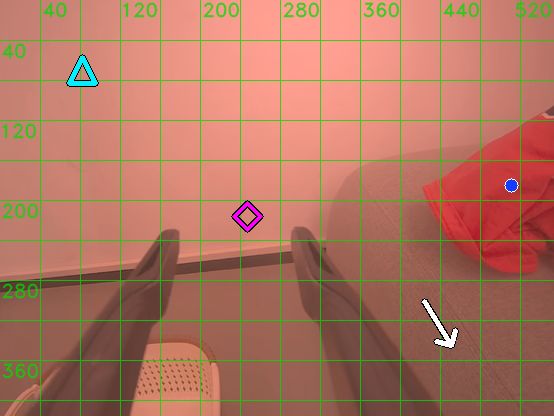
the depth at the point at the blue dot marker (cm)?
About 25.4 centimeters.
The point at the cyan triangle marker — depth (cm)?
About 48.6 centimeters.
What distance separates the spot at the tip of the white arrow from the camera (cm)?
About 26.2 centimeters.
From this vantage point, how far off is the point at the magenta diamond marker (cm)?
About 69.5 centimeters.
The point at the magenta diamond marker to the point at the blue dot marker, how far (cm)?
About 51.8 centimeters.
